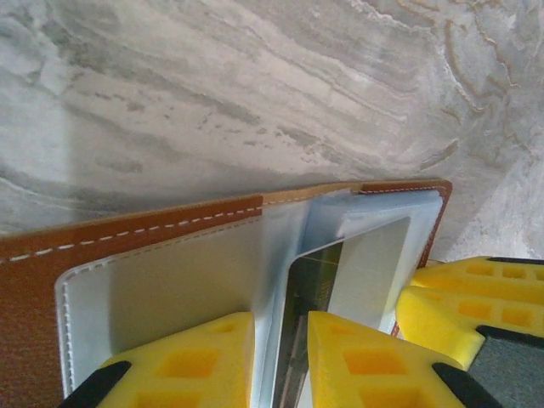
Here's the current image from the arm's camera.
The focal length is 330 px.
In this photo, of point (x=280, y=104) and point (x=399, y=255), the more distant one is point (x=399, y=255).
Of point (x=87, y=105) and point (x=317, y=318), the camera is farther from point (x=317, y=318).
In this photo, of point (x=342, y=121) and point (x=524, y=193), the one closer to the camera is point (x=342, y=121).
The distance between the lens and point (x=215, y=321) is 3.2 in.
